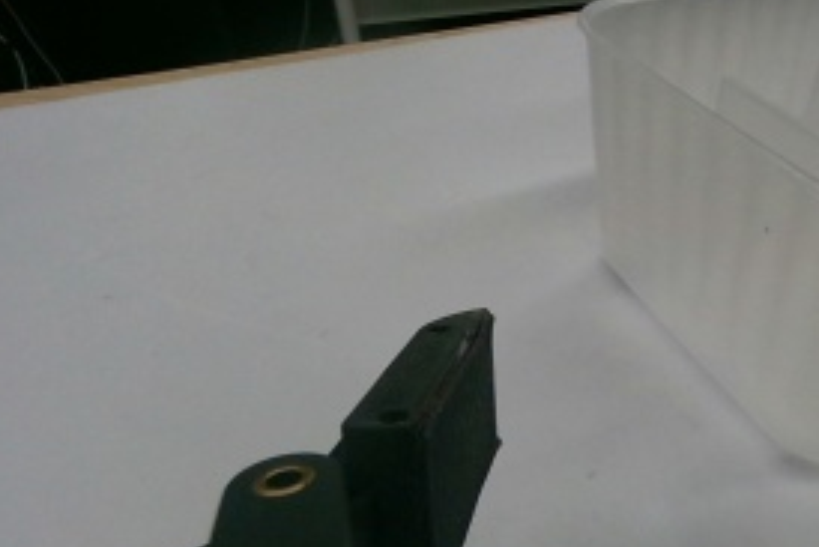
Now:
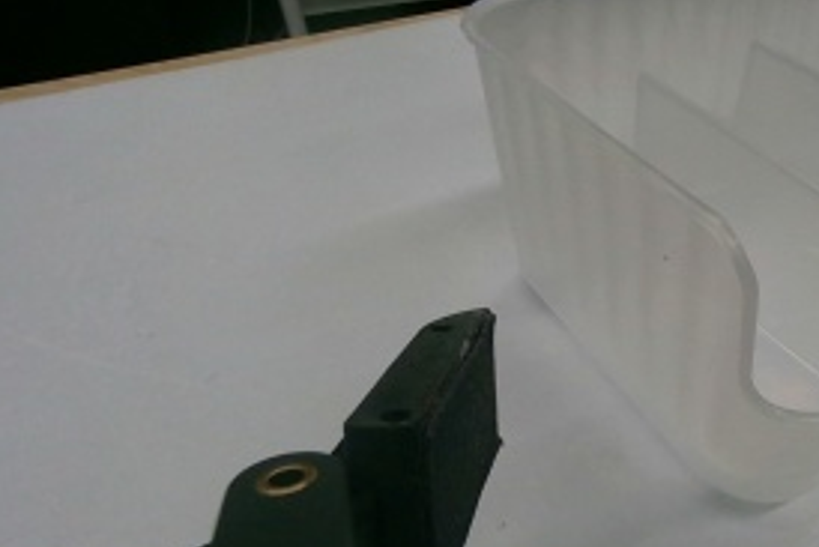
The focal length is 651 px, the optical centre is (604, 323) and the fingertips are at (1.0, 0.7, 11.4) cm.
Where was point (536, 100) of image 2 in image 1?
[647, 87]
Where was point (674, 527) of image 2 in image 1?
[740, 493]
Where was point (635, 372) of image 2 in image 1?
[713, 344]
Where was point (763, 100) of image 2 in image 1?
out of view
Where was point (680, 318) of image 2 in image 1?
[773, 286]
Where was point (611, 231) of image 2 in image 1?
[710, 208]
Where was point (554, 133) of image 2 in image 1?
[662, 117]
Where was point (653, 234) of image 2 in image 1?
[755, 208]
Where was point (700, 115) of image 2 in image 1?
[780, 115]
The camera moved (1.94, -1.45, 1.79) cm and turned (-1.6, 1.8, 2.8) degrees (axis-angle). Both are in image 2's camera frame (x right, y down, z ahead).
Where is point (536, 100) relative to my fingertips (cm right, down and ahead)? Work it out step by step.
Match in image 1: (647, 87)
Lens distortion: small
Corrected for the turn = (647, 87) rotated by (1.6, -1.8, -2.8) degrees = (615, 65)
Shift in x = 615 − 536 = 79 px
Pixels from centre = 615 − 604 = 11 px
Depth = (focal length × move right − pixels from centre × move ahead) ÷ shift = (651 × 1.94 − 11 × 1.79) ÷ 79 = (1262.94 − 19.69) ÷ 79 = 1243.25 ÷ 79 = 15.7 cm
Right of the camera = (x − centre x) × depth ÷ focal length = (536 − 604) × 15.7 ÷ 651 = -1.6 cm
Down from the camera = (y − centre y) × depth ÷ focal length = (100 − 323) × 15.7 ÷ 651 = -5.4 cm
From the fingertips = (right, down, depth) − fingertips = (-1.6, -5.4, 15.7) − (1.0, 0.7, 11.4) = (-2.6, -6.1, 4.3) cm
If I closed now, would that point be between the fingertips? no
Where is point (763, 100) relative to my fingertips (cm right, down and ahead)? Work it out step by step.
Match in image 1: out of view, so can't triangulate
Depth ≈ 23.7 cm
Right of the camera = (x − centre x) × depth ÷ focal length = (763 − 604) × 23.7 ÷ 651 = 5.8 cm
Down from the camera = (y − centre y) × depth ÷ focal length = (100 − 323) × 23.7 ÷ 651 = -8.1 cm
From the fingertips = (right, down, depth) − fingertips = (5.8, -8.1, 23.7) − (1.0, 0.7, 11.4) = (4.8, -8.8, 12.3) cm
If I closed now, would that point be between the fingertips? no
